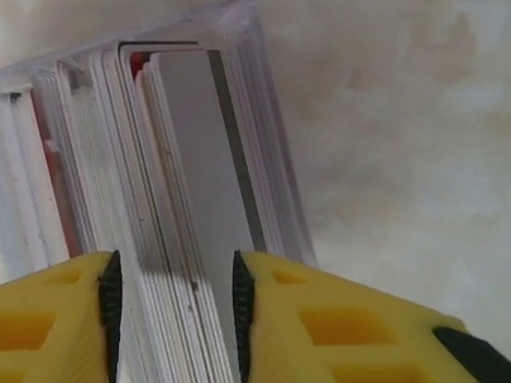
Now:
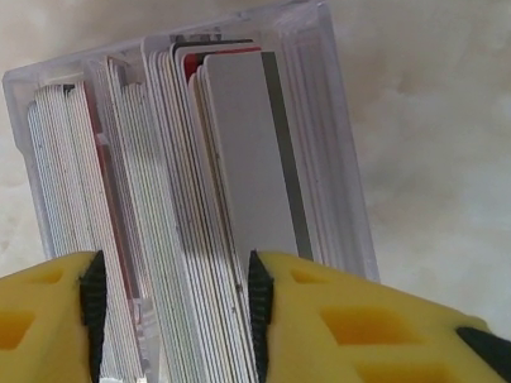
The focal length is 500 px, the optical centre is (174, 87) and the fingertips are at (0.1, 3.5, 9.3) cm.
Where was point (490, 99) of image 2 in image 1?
[436, 92]
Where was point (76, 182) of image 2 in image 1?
[26, 190]
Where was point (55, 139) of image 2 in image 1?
[3, 148]
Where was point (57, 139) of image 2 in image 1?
[6, 148]
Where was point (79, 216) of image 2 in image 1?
[30, 225]
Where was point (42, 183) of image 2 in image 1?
out of view
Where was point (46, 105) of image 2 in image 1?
out of view
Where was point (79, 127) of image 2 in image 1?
[27, 134]
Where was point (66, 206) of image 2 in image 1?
[17, 215]
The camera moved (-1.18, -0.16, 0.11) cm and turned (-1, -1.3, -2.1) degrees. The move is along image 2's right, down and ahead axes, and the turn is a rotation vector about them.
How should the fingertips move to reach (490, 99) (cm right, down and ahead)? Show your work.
Same point in image 1: (436, 92)
Lens distortion: small
Corrected for the turn = (436, 92) rotated by (1, 1.3, 2.1) degrees = (450, 93)
Disparity in x = 450 - 490 = -40 px
Pixels from centre = 450 - 174 = 276 px
Depth = (focal length * move right - pixels from centre * move ahead) / disparity = (500 * (-1.18) - 276 * 0.11) / (-40) = (-590 - 30.36) / (-40) = -620.36 / (-40) = 15.5 cm
Right of the camera = (x - centre x) * depth / focal length = (490 - 174) * 15.5 / 500 = 9.8 cm
Down from the camera = (y - centre y) * depth / focal length = (99 - 87) * 15.5 / 500 = 0.4 cm
Offset = (right, down, depth) - fingertips = (9.8, 0.4, 15.5) - (0.1, 3.5, 9.3) = (9.7, -3.1, 6.2) cm
Between the fingers? no
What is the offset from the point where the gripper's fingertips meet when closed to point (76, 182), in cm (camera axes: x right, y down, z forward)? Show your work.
Same point in image 1: (26, 190)
Lens distortion: small
Corrected for the turn = (26, 190) rotated by (1, 1.3, 2.1) degrees = (35, 175)
Disparity in x = 35 - 76 = -41 px
Pixels from centre = 35 - 174 = -139 px
Depth = (focal length * move right - pixels from centre * move ahead) / disparity = (500 * (-1.18) - (-139) * 0.11) / (-41) = (-590 - (-15.29)) / (-41) = -574.71 / (-41) = 14.0 cm
Right of the camera = (x - centre x) * depth / focal length = (76 - 174) * 14.0 / 500 = -2.7 cm
Down from the camera = (y - centre y) * depth / focal length = (182 - 87) * 14.0 / 500 = 2.7 cm
Offset = (right, down, depth) - fingertips = (-2.7, 2.7, 14.0) - (0.1, 3.5, 9.3) = (-2.8, -0.8, 4.7) cm
Between the fingers? no
